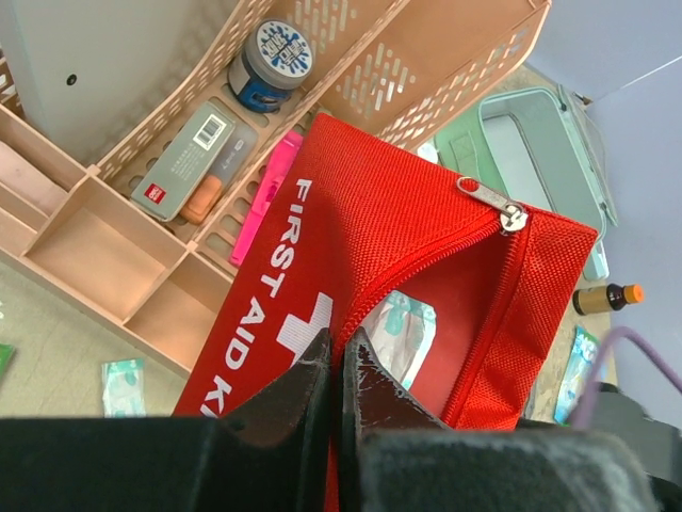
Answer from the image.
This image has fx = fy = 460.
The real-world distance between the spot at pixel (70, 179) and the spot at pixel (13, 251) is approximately 0.072 metres.
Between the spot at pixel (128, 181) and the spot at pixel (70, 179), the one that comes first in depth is the spot at pixel (70, 179).
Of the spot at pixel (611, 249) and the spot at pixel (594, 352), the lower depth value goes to the spot at pixel (594, 352).
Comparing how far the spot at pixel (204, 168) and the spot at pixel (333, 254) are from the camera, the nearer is the spot at pixel (333, 254).
